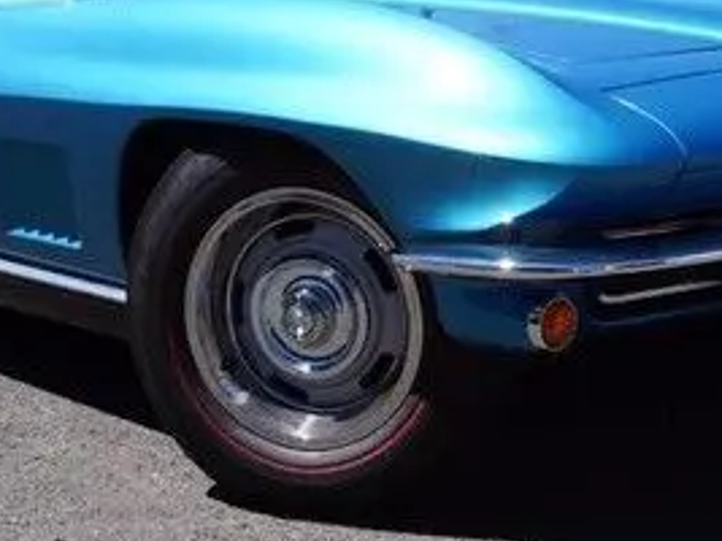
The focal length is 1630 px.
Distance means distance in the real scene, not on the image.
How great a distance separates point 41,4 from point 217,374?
112 cm

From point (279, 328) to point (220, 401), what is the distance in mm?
209

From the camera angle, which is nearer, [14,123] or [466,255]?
[466,255]

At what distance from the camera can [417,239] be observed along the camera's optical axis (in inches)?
117

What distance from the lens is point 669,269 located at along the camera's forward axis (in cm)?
286

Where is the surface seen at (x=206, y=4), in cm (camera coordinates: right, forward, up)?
(-34, 353, 58)

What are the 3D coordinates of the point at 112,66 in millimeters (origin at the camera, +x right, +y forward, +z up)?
(-549, 3572, 450)

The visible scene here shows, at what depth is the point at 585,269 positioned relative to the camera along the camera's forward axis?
9.12 feet

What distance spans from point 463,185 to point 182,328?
2.86 ft

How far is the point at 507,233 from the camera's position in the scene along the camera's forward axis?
2.82m

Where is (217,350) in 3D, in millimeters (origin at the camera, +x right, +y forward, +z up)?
(-305, 3475, -169)

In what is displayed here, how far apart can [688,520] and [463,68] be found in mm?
1117

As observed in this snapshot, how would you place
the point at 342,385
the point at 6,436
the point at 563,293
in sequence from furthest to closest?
the point at 6,436, the point at 342,385, the point at 563,293

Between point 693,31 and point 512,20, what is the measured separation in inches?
15.5

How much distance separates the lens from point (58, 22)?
3.81 metres

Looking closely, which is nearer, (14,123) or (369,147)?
(369,147)

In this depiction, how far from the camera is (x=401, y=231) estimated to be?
9.82 feet

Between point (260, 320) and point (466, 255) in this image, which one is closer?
point (466, 255)

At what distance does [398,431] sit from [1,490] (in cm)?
99

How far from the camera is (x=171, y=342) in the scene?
3465 millimetres

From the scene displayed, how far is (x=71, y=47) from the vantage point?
370 centimetres

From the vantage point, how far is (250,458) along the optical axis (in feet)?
11.1

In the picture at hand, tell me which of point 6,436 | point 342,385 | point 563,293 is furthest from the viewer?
point 6,436
